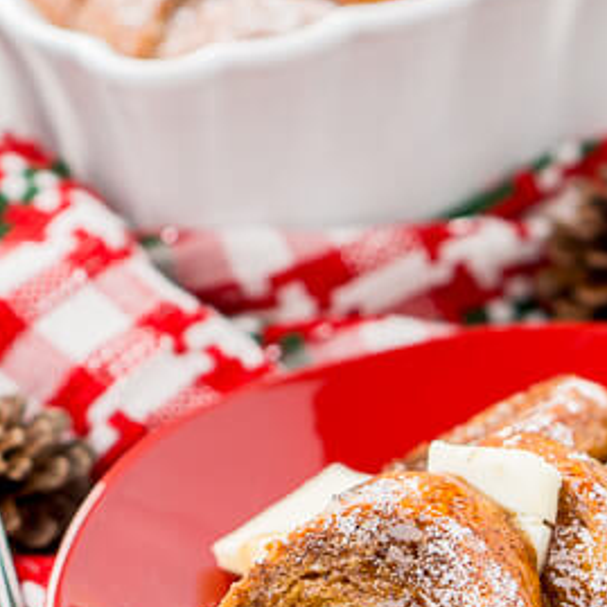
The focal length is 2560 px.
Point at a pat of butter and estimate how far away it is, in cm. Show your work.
Location: (283, 517)
Edges: (217, 562), (353, 470)
Size in the image = sqrt((353 - 217)**2 + (562 - 470)**2) = 164 px
Real size ~ 3.9 cm
Distance = focal length * real size / size in the image = 2560 * 3.9 / 164 = 60.9 cm
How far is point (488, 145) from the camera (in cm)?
81.8
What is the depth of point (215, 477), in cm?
64.7
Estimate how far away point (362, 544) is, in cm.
54.0
